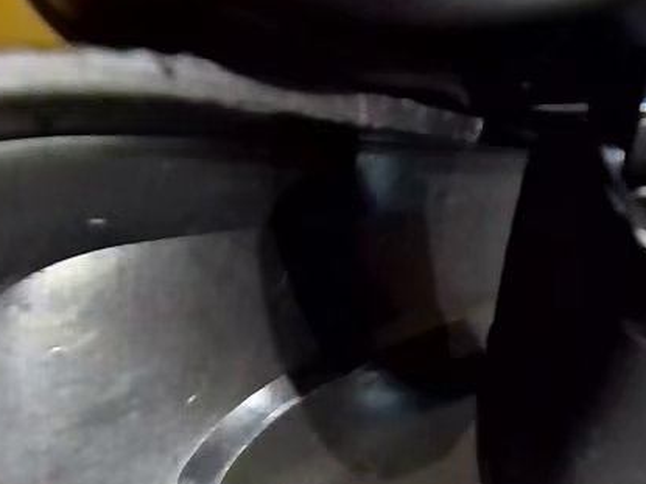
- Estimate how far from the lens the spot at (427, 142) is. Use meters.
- 0.068 meters
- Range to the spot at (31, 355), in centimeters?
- 6.2 centimeters
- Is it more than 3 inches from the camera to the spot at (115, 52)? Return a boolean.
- False
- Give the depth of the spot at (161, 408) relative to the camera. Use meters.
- 0.069 meters
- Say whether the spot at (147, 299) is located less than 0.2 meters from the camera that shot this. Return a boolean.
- True
